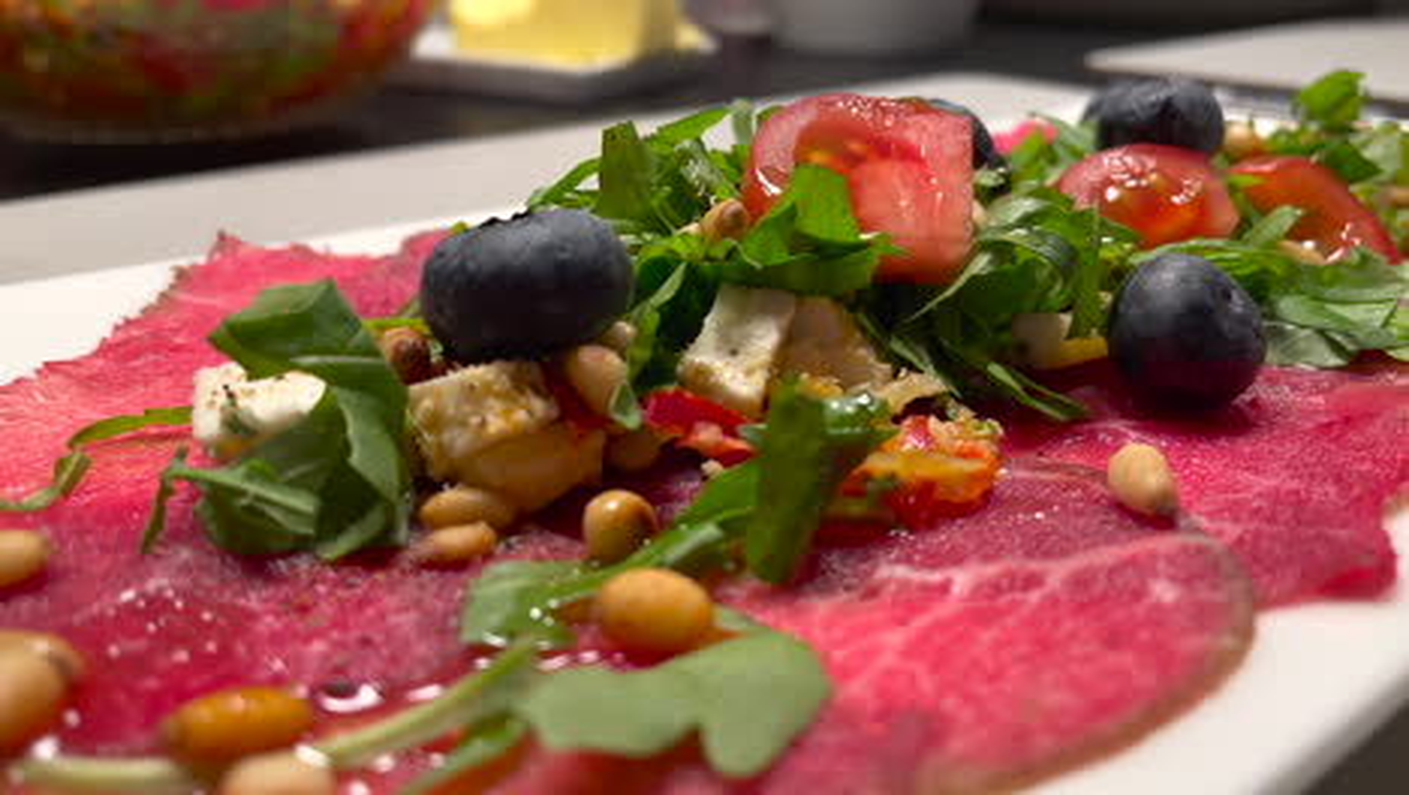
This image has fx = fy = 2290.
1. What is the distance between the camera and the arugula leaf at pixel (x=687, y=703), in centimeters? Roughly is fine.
Depth: 15 cm.
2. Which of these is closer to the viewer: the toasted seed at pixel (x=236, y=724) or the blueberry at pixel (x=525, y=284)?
The toasted seed.
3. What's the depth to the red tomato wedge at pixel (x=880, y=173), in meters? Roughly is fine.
Approximately 0.20 m.
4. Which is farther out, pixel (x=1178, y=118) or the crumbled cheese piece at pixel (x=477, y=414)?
Pixel (x=1178, y=118) is further away.
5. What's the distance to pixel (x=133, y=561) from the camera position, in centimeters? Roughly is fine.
17 cm.
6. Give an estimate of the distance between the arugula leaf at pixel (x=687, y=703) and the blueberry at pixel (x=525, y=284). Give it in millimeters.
Estimated: 42 mm.
